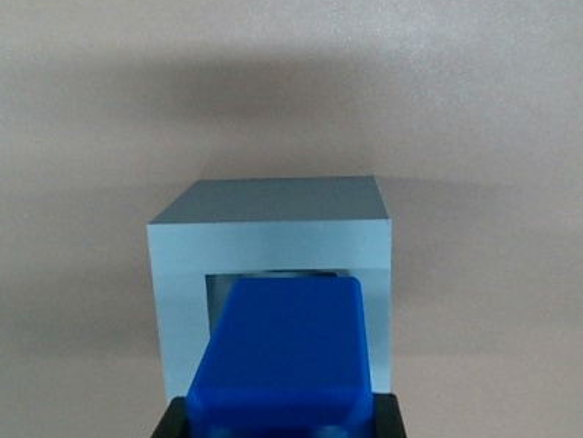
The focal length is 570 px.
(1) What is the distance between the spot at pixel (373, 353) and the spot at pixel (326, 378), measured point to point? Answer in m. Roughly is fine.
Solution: Around 0.08 m.
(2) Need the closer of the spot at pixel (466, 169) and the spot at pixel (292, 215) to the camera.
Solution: The spot at pixel (292, 215).
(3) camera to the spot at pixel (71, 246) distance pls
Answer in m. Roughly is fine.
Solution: Around 0.30 m.
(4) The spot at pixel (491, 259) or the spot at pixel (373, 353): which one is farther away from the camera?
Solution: The spot at pixel (491, 259).
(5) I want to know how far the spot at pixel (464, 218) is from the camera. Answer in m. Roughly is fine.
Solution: Around 0.28 m.
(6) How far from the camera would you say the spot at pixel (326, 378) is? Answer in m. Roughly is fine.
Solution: Around 0.14 m.
